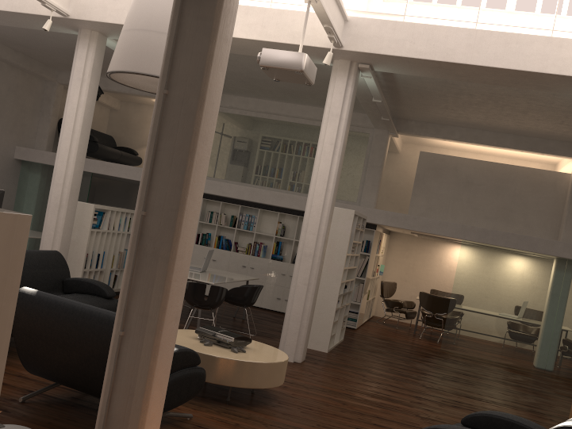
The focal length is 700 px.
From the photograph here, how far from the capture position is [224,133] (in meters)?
18.9

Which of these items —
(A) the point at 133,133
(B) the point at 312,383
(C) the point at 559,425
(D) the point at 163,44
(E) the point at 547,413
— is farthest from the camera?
(A) the point at 133,133

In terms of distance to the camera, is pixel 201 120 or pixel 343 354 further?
pixel 343 354

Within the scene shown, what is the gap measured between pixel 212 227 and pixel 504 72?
32.0 feet

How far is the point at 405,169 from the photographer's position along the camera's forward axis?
21548 millimetres

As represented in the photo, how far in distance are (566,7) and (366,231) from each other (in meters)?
7.63

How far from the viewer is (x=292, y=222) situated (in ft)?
59.3

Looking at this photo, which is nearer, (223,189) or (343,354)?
(343,354)

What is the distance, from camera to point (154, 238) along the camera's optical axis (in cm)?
539

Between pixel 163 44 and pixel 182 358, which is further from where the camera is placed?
pixel 163 44

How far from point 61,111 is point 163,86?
55.0 feet

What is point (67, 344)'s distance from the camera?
6270 millimetres

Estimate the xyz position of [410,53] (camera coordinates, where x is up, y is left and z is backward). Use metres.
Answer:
(2.39, -1.84, -10.66)

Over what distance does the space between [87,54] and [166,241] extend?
331 inches

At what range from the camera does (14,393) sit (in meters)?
6.91

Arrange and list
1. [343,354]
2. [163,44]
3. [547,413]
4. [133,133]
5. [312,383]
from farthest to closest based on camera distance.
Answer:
[133,133] > [343,354] > [547,413] > [312,383] > [163,44]

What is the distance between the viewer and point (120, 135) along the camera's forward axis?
77.9 ft

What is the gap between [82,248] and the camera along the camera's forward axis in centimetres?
1342

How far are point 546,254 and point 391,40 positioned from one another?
7.54 metres

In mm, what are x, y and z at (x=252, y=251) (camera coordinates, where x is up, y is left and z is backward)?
(-950, 851, -17877)

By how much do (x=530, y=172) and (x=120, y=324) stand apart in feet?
46.7

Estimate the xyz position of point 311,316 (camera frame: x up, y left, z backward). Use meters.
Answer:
(-1.69, -0.42, -11.67)

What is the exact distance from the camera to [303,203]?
17227 millimetres
